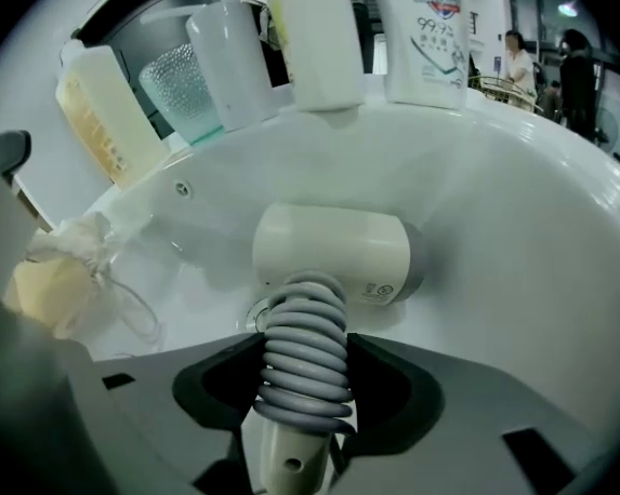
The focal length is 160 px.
[INFO] the point at 409,188 range from camera: 0.112m
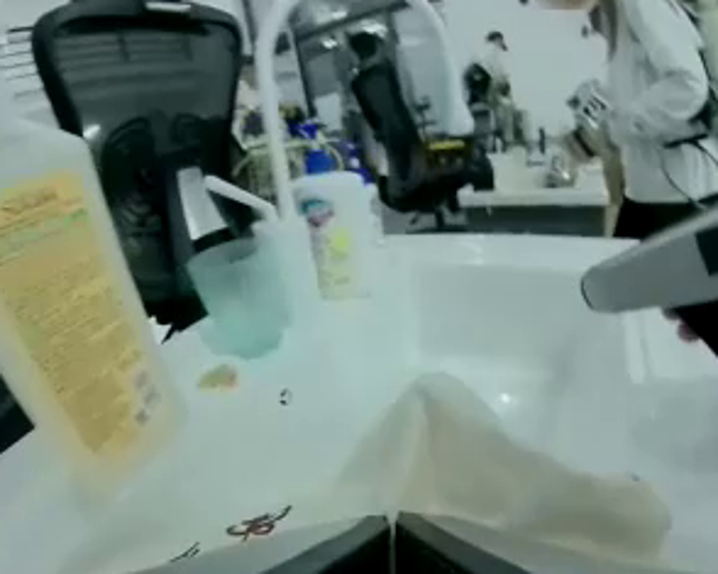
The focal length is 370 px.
[INFO] the point at 516,159 range from camera: 1.107m
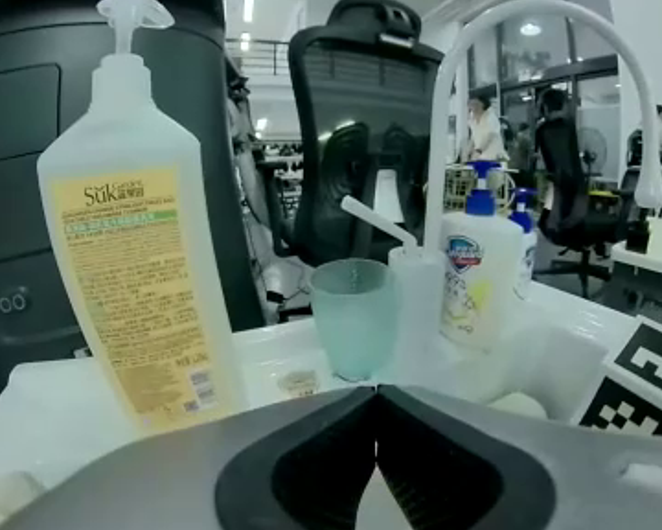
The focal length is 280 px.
[INFO] the pale green cup near 350,319 range from camera: 0.238m
